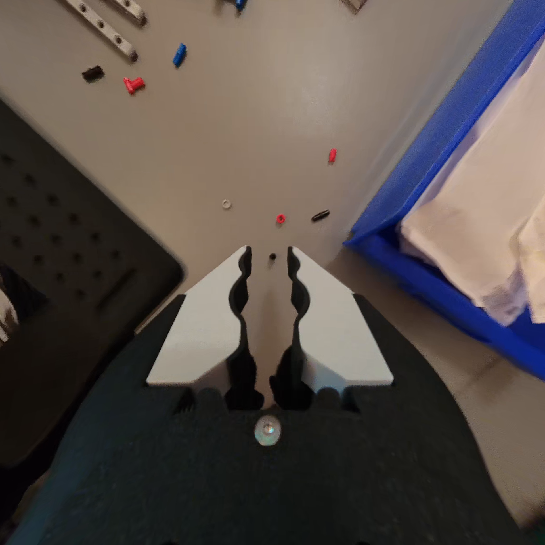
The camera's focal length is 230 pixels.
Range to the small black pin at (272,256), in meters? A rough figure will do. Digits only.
0.21
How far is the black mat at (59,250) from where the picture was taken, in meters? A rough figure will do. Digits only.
0.19
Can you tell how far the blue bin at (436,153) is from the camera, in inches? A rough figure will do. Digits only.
5
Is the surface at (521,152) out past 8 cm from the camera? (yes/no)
Yes
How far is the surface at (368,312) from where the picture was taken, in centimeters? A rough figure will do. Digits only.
9
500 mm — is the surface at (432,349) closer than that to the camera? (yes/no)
Yes
